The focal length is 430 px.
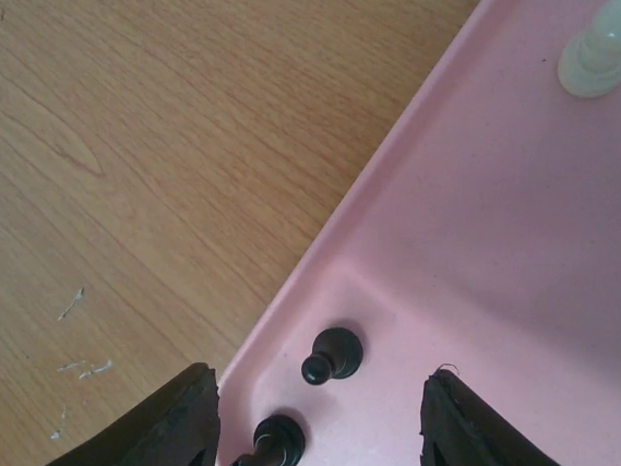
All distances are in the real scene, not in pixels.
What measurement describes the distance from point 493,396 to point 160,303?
0.120 metres

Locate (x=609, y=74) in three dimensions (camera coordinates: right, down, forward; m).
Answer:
(0.069, -0.036, 0.096)

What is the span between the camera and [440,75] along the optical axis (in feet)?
0.382

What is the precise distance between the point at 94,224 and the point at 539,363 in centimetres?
17.0

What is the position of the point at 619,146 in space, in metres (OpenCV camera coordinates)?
(0.077, -0.022, 0.105)

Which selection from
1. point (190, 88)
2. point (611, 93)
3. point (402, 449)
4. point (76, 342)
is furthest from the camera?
point (76, 342)

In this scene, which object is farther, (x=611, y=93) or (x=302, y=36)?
(x=302, y=36)

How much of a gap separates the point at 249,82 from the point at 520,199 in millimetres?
96

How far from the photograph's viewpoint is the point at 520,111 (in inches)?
4.47

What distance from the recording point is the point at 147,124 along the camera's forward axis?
0.167 meters

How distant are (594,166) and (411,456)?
0.314 feet

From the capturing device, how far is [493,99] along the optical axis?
116 mm

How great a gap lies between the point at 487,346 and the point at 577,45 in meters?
0.081

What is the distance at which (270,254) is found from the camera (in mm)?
146

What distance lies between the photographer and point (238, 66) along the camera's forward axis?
15.1 centimetres

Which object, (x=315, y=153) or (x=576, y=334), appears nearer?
(x=576, y=334)

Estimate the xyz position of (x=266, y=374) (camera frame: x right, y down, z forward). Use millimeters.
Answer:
(-15, 48, 144)

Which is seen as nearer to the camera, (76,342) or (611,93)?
(611,93)

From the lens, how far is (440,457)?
0.277ft

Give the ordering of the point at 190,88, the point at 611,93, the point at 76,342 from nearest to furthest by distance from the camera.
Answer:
the point at 611,93 → the point at 190,88 → the point at 76,342

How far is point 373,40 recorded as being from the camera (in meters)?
0.132

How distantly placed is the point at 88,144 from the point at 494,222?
0.525 feet

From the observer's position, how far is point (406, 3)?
0.419 ft
